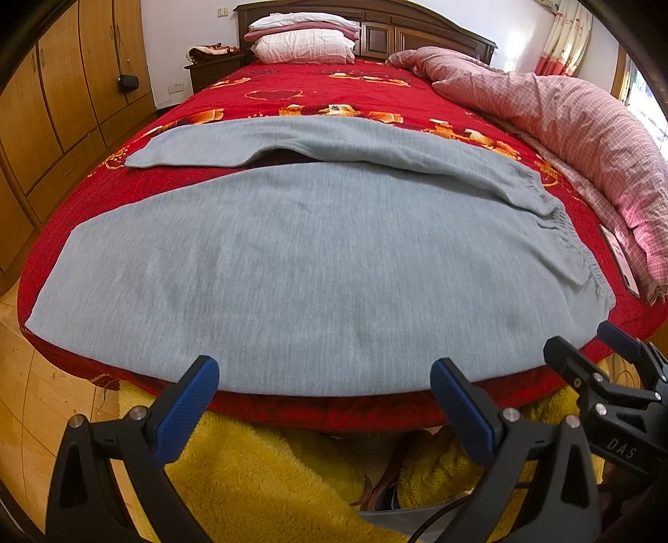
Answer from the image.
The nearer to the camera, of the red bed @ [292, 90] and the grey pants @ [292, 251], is the grey pants.
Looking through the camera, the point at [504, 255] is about 0.18 m away.
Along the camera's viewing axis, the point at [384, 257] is 0.17 m out.
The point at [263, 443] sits 0.15 m from the camera.
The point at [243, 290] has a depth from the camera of 0.15 m.
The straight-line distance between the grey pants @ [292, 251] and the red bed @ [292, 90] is 0.58 m.
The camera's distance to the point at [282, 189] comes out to 0.20 m.
